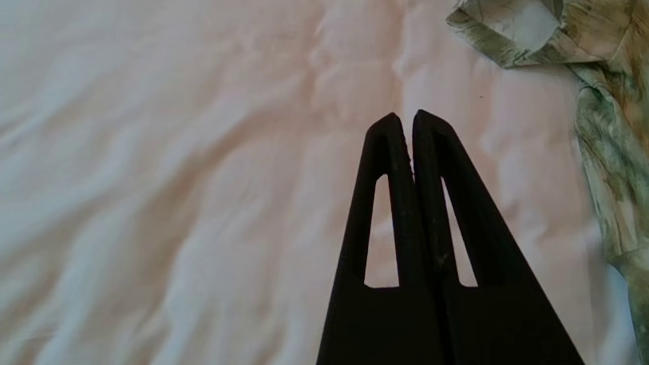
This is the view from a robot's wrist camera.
Q1. Find which of the surface at (243, 323) and the surface at (33, 83) lies farther from the camera.
A1. The surface at (33, 83) is the farther one.

Q2. How far does the surface at (494, 115) lie from the point of view of this shot?
A2. Around 35.3 centimetres.

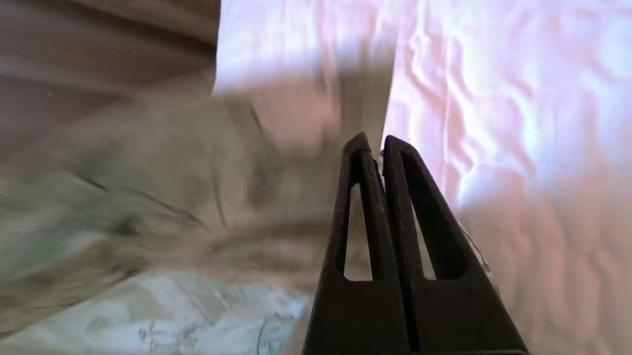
Q3. Find which of the surface at (569, 302) and the surface at (363, 4) lies farther from the camera.
A3. The surface at (363, 4) is the farther one.

Q4. How far does the surface at (570, 51) lie from the point of view of this shot?
A4. Around 30.8 centimetres.

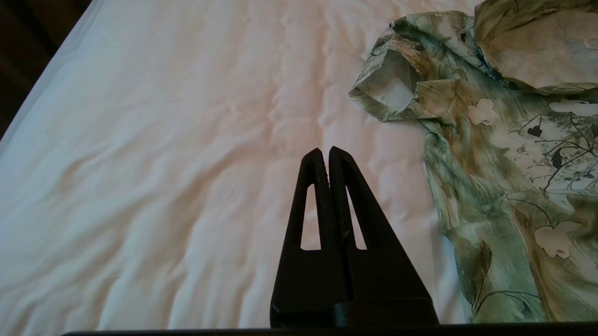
Q5. Find which of the surface at (19, 291) and the surface at (102, 75) lies farther from the camera.
A5. The surface at (102, 75) is the farther one.

Q6. How far does the surface at (551, 235) lie from the point of view of this shot?
A6. Around 30.2 centimetres.

